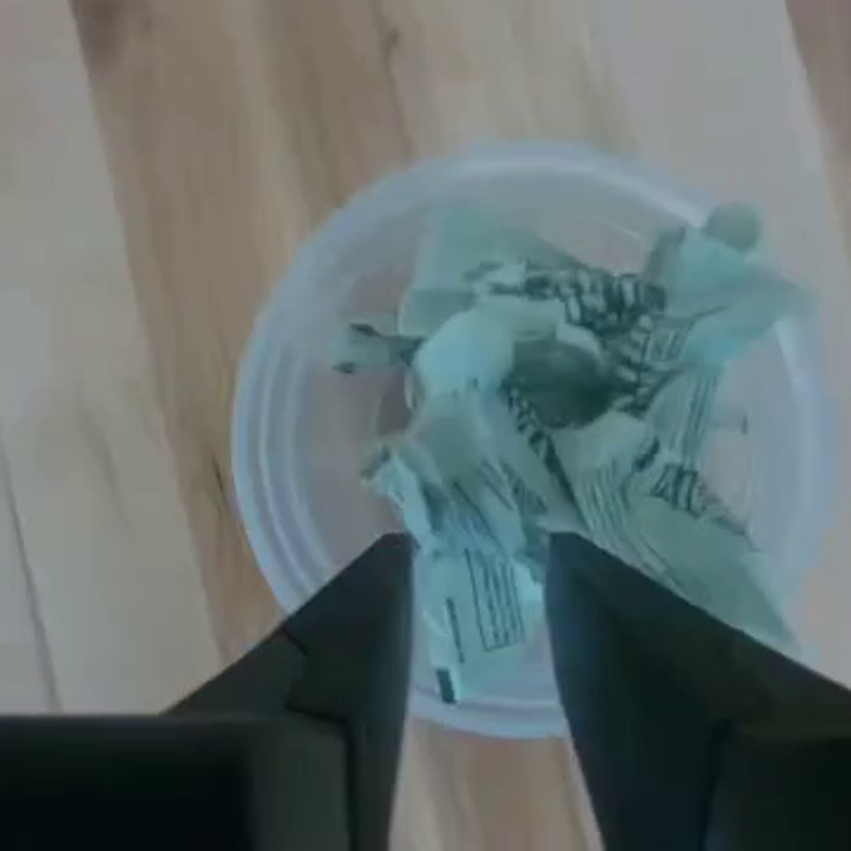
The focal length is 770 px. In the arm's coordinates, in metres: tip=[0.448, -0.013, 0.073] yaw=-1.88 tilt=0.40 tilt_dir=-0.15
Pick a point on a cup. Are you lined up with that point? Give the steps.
Cup: pixel (268, 405)
Going straight down, the gripper lands at: (477, 542)
Gap right in the picture ≈ -0.038 m
Gap up in the picture ≈ 0.025 m
Picture right, in the arm's axes = (cos(yaw), sin(yaw)) = (cos(-1.88), sin(-1.88)) = (-0.304, -0.953)
Picture up, in the arm's axes = (-sin(yaw), cos(yaw)) = (0.953, -0.304)
Move = gap right × picture right + gap up × picture up = -0.038 × (-0.304, -0.953) + 0.025 × (0.953, -0.304) = (0.035, 0.029) m
Goal = tip + move = (0.448, -0.013) + (0.035, 0.029) = (0.483, 0.016) m
Distance to move = √(0.035² + 0.029²) = 0.045 m
Lined up (within 0.02 m)? 0.045 ≥ 0.02, so no
